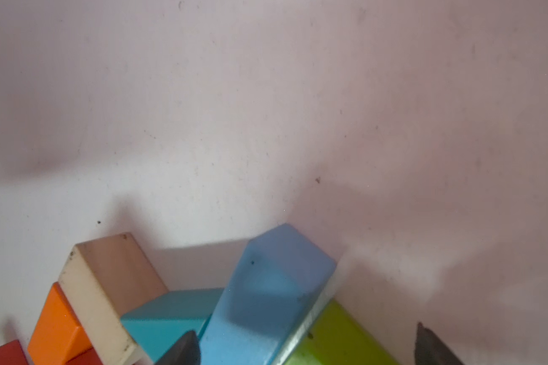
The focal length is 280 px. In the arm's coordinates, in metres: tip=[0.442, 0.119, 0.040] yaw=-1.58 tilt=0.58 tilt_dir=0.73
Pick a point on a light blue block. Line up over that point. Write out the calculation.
Light blue block: pixel (283, 273)
Going straight down, the gripper lands at: (322, 332)
Error right in the image ≈ -0.011 m
Error up in the image ≈ 0.022 m
Image right, in the arm's axes = (cos(yaw), sin(yaw)) = (cos(-1.58), sin(-1.58)) = (-0.009, -1.000)
Image up, in the arm's axes = (-sin(yaw), cos(yaw)) = (1.000, -0.009)
Move = error right × image right + error up × image up = -0.011 × (-0.009, -1.000) + 0.022 × (1.000, -0.009) = (0.022, 0.011) m
New position = tip + move = (0.442, 0.119) + (0.022, 0.011) = (0.464, 0.130) m
Distance to move = √(0.022² + 0.011²) = 0.025 m
Lined up to begin with (within 0.02 m)? 0.025 ≥ 0.02, so no
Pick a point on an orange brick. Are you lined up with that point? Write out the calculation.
Orange brick: pixel (58, 341)
Going straight down, the gripper lands at: (322, 332)
Error right in the image ≈ -0.156 m
Error up in the image ≈ -0.036 m
Image right, in the arm's axes = (cos(yaw), sin(yaw)) = (cos(-1.58), sin(-1.58)) = (-0.009, -1.000)
Image up, in the arm's axes = (-sin(yaw), cos(yaw)) = (1.000, -0.009)
Move = error right × image right + error up × image up = -0.156 × (-0.009, -1.000) + (-0.036) × (1.000, -0.009) = (-0.035, 0.156) m
New position = tip + move = (0.442, 0.119) + (-0.035, 0.156) = (0.407, 0.275) m
Distance to move = √((-0.035)² + 0.156²) = 0.160 m
Lined up (within 0.02 m)? 0.160 ≥ 0.02, so no
